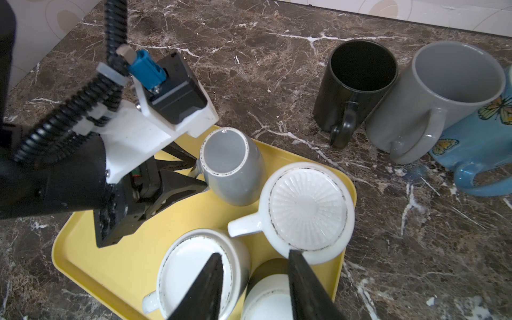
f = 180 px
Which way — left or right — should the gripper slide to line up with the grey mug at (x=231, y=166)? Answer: left
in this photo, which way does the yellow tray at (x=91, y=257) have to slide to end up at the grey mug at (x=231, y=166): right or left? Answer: right
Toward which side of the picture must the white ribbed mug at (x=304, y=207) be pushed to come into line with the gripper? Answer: left
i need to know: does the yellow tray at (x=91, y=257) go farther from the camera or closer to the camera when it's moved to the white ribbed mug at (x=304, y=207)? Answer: closer
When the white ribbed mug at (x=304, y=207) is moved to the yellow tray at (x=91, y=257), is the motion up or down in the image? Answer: down
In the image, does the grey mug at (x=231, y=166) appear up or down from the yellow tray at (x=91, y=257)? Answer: up
